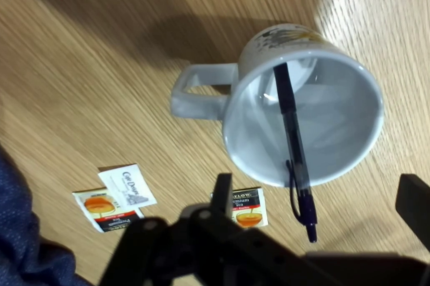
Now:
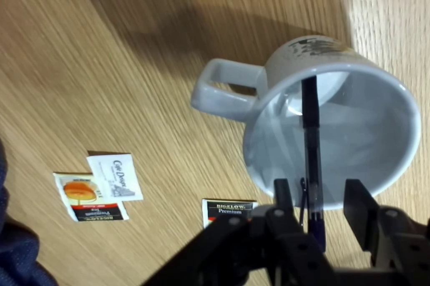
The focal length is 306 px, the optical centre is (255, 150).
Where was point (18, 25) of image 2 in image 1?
[12, 67]
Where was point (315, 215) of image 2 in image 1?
[304, 191]
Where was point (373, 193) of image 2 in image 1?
[354, 163]
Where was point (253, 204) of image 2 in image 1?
[259, 190]
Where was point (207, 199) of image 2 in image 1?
hidden
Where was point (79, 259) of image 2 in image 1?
hidden
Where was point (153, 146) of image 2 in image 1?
[155, 153]
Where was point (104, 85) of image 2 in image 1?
[99, 106]
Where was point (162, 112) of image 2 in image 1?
[156, 121]
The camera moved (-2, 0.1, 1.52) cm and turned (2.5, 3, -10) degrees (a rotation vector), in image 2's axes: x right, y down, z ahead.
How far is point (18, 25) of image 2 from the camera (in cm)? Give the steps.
Same point in image 1: (12, 67)
Lens distortion: small
Corrected for the turn = (12, 67) rotated by (-2.5, -3, 10) degrees = (6, 35)
Disparity in x = 6 - 18 = -12 px
Pixels from centre = 6 - 255 = -249 px
Depth = (focal length * move right - pixels from centre * move ahead) / disparity = (306 * (-2) - (-249) * 1.52) / (-12) = (-612 - (-378.48)) / (-12) = -233.52 / (-12) = 19.5 cm
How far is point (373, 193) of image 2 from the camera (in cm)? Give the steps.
Same point in image 1: (354, 163)
Lens distortion: small
Corrected for the turn = (354, 163) rotated by (-2.5, -3, 10) degrees = (332, 191)
Disparity in x = 332 - 373 = -41 px
Pixels from centre = 332 - 255 = 77 px
Depth = (focal length * move right - pixels from centre * move ahead) / disparity = (306 * (-2) - 77 * 1.52) / (-41) = (-612 - 117.04) / (-41) = -729.04 / (-41) = 17.8 cm
